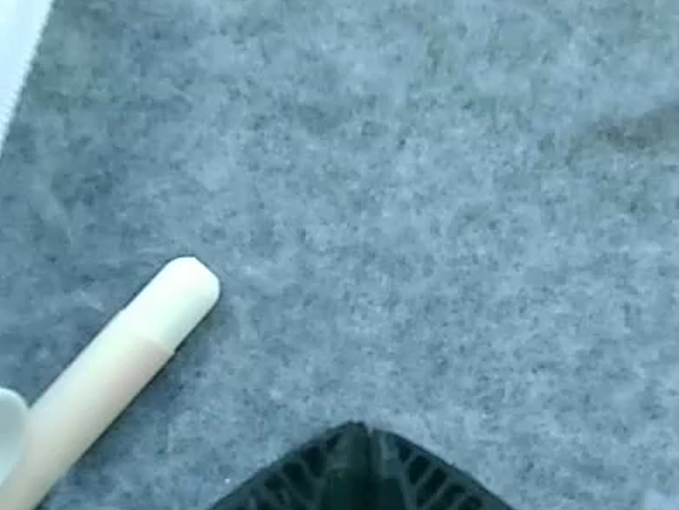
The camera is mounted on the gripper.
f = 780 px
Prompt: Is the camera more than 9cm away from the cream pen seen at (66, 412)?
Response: yes

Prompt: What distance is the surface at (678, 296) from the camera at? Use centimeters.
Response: 13.9cm

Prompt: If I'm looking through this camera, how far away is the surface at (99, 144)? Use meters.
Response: 0.162m

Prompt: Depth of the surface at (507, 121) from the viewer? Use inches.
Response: 6.0in

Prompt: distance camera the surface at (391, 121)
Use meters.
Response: 0.156m

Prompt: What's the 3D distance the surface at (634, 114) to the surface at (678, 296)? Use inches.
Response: 1.5in

